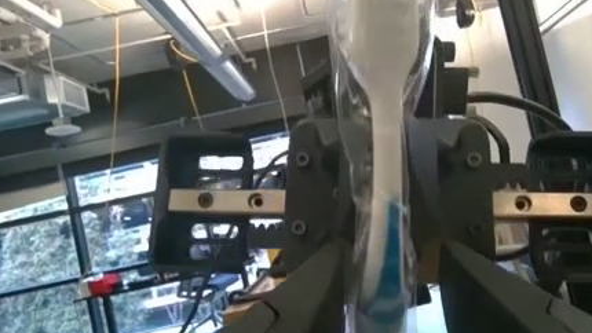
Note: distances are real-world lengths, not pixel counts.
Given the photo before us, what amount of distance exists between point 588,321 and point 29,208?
5.57 meters

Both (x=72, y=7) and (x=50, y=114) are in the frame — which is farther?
(x=50, y=114)

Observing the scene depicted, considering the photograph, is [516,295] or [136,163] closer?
[516,295]

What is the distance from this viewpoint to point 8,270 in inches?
190.61

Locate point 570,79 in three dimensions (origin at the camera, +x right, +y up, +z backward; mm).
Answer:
(2499, 803, -3780)

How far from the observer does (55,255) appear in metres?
4.81

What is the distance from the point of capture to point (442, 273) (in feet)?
0.32

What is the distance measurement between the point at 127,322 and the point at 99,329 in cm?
34.7

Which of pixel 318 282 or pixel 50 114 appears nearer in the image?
pixel 318 282

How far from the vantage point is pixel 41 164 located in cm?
492.6

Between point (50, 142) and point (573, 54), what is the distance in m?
5.20

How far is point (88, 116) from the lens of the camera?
4.92m

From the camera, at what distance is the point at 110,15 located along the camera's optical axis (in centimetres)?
394.6

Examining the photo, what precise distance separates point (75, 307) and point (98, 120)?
190.4cm

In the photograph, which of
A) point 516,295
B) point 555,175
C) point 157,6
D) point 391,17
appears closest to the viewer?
point 516,295

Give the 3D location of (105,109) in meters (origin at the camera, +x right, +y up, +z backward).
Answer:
(-1.940, 0.584, -4.908)

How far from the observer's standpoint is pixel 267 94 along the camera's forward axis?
473.7 centimetres

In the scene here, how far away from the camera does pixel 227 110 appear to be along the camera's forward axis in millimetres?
4773

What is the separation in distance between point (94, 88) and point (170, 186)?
5.23m

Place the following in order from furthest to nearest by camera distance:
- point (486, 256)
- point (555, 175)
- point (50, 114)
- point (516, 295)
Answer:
point (50, 114) → point (555, 175) → point (486, 256) → point (516, 295)

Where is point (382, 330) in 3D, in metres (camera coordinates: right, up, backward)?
(0.019, -0.037, -0.097)

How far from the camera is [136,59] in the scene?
4678mm

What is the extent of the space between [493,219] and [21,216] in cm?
555.1
